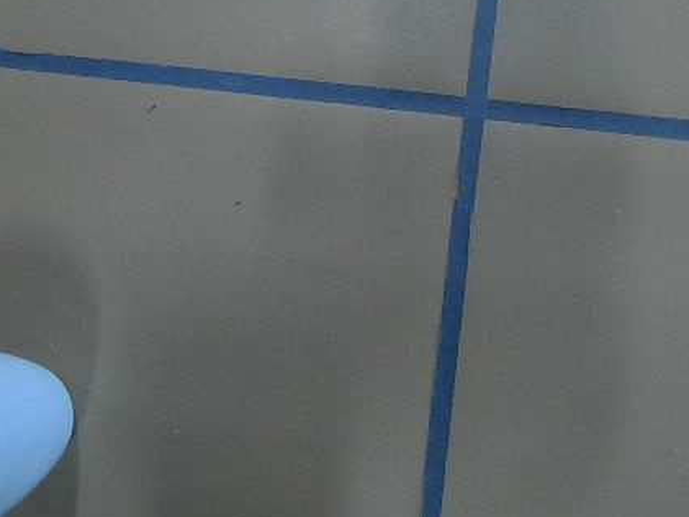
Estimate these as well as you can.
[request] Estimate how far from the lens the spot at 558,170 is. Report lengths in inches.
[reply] It's about 14.2 inches away.
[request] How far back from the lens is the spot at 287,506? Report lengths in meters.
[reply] Depth: 0.361 meters.
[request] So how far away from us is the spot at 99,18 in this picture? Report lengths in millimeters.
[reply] The depth is 380 millimeters.
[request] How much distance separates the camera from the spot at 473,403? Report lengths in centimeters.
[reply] About 35.8 centimeters.
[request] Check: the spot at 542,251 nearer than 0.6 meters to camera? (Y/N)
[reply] Y
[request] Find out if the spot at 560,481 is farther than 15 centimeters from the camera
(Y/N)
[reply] Y
